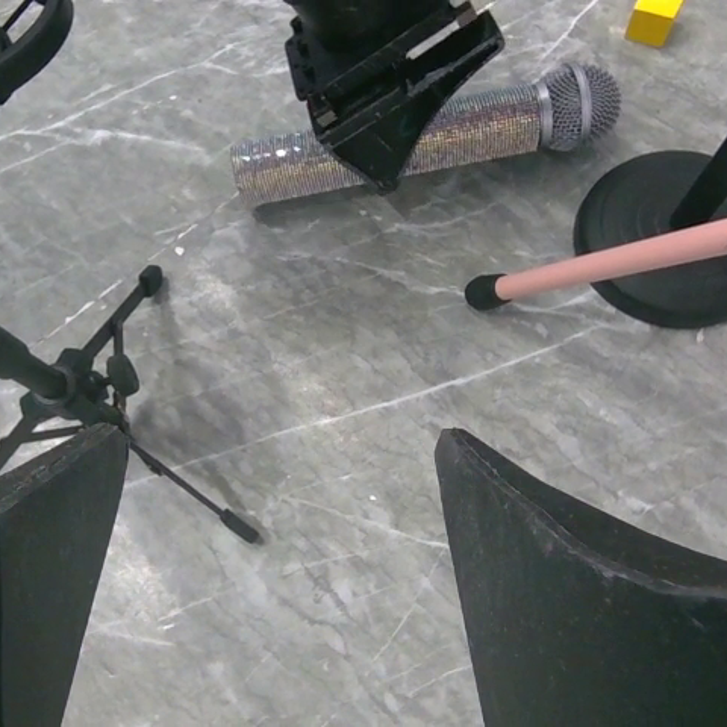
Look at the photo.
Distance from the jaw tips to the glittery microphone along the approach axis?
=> About 26.9 centimeters
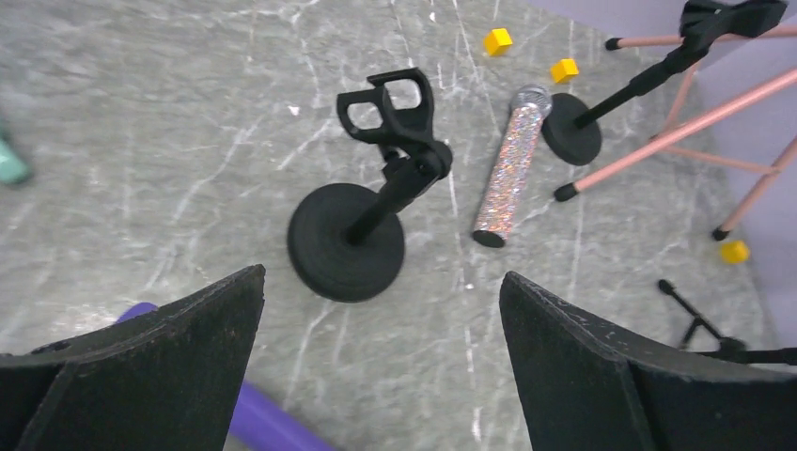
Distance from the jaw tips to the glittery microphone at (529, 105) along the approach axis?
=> About 35.7 centimeters
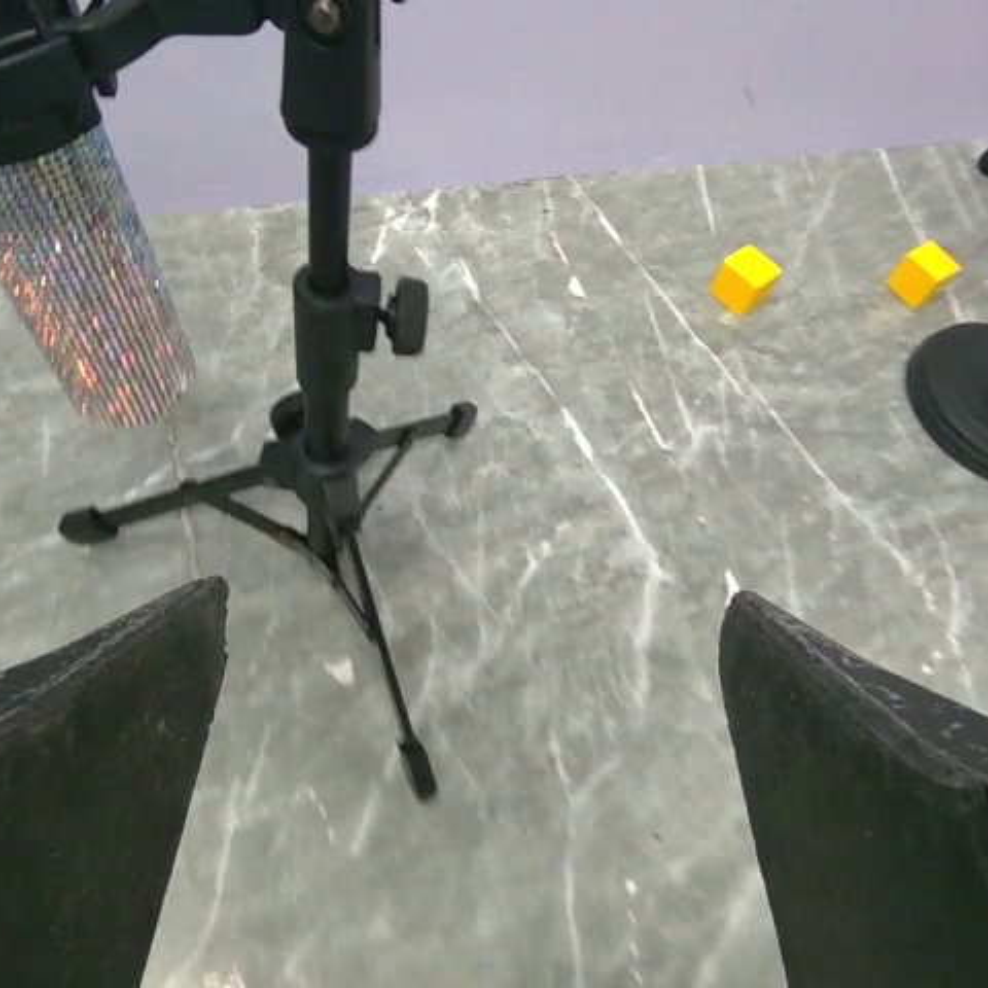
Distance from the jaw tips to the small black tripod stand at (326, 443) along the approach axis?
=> About 11.6 centimeters
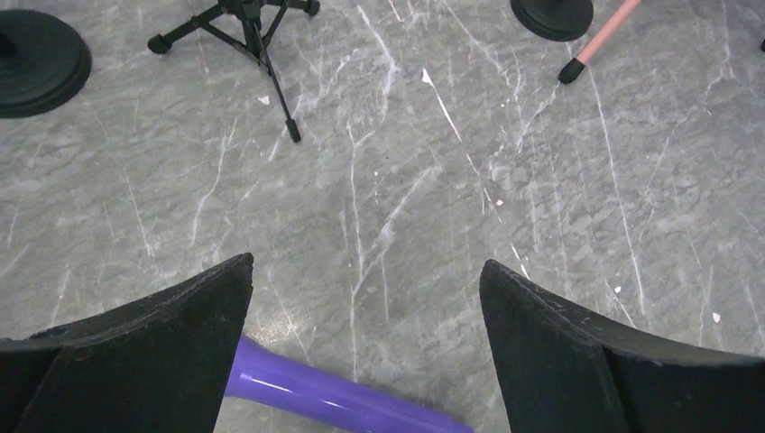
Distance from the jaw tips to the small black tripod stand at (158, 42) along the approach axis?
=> About 29.2 centimeters
